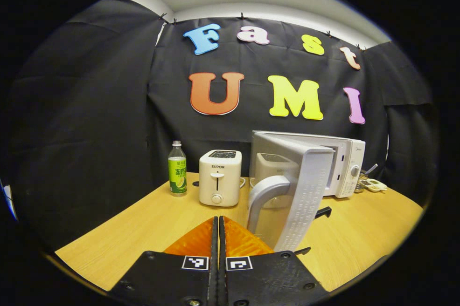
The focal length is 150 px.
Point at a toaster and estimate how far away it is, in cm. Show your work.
Pixel: (219, 161)
Opposite edges: (199, 176), (239, 179)
Apparent size = sqrt((239 - 199)^2 + (179 - 176)^2) = 40 px
True size ≈ 11.0 cm
Distance from the camera = focal length * true size / apparent size = 150 * 11.0 / 40 = 41.2 cm
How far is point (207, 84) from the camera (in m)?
0.725
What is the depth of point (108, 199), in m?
0.523
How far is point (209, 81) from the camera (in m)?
0.722
